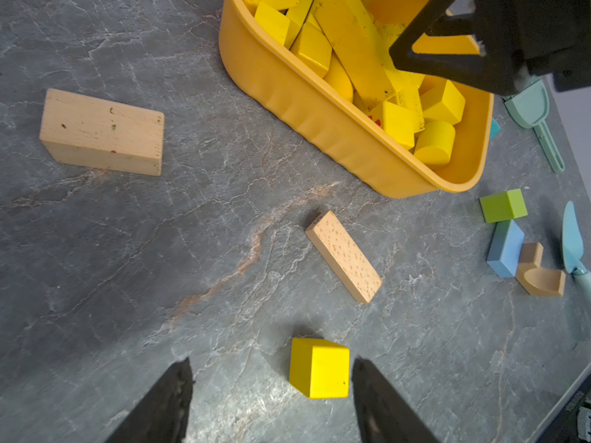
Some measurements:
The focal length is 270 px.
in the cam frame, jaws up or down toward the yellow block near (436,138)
Up
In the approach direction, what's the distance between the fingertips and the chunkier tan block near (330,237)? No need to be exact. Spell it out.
Thirteen centimetres
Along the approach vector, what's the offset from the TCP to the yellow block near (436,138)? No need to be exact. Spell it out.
Eighteen centimetres
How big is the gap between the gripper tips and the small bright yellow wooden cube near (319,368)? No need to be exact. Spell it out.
Ten centimetres
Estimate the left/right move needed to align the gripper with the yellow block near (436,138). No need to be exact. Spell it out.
Right by fifteen centimetres
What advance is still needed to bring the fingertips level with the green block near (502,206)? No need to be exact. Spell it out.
Twenty-two centimetres
